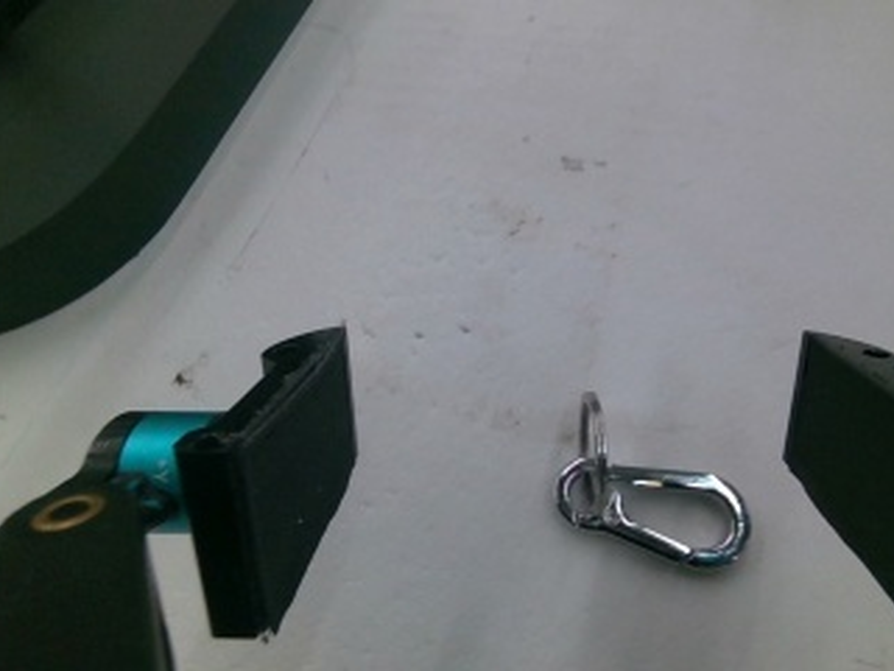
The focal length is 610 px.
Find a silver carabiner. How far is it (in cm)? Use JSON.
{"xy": [599, 518], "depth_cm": 15.2}
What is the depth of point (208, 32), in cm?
21.9
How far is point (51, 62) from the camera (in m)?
0.271
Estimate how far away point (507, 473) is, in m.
0.161
